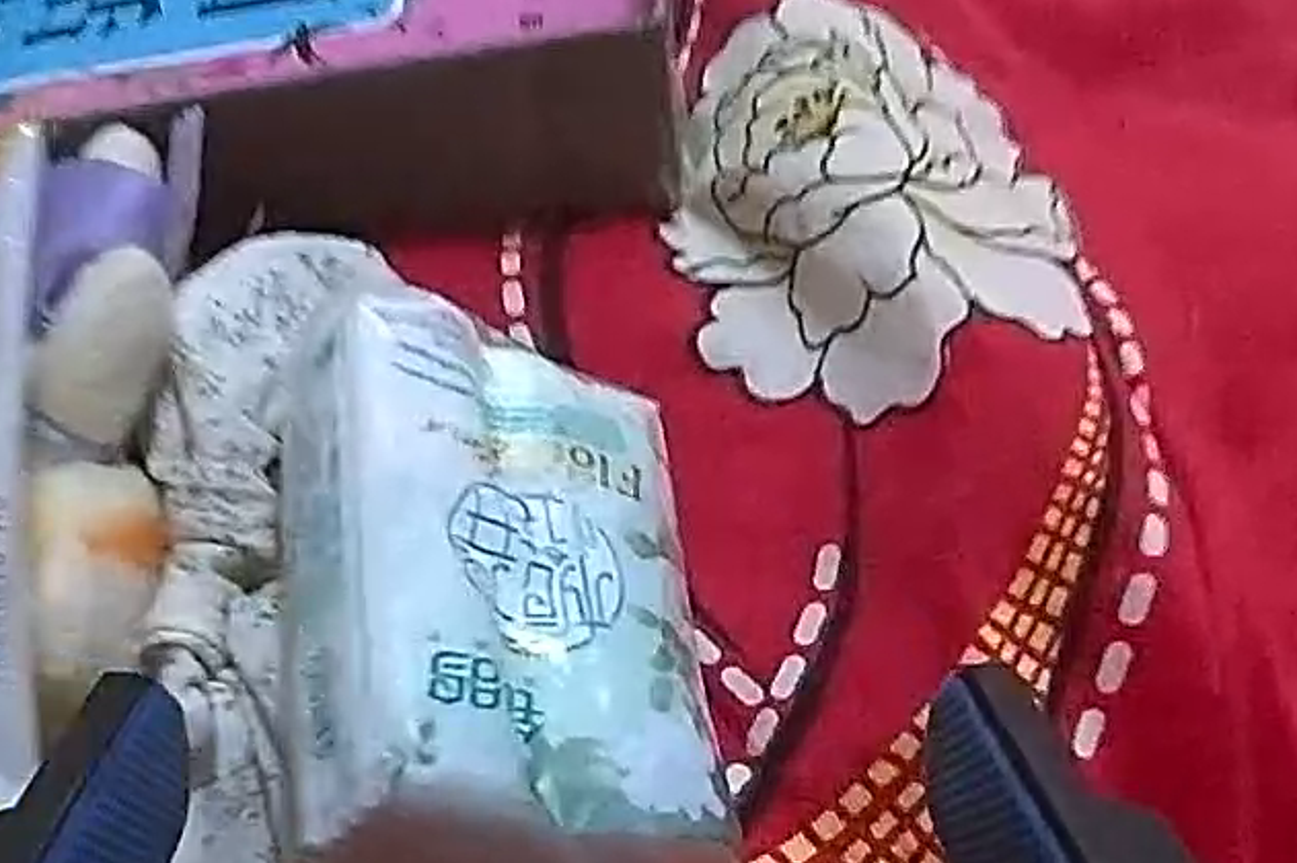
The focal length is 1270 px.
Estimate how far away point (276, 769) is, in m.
0.150
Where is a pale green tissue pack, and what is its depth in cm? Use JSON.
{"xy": [494, 703], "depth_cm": 13.0}
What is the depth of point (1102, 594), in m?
0.152
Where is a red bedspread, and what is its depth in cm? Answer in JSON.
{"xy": [1168, 286], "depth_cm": 20.6}
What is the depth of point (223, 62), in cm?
27.8
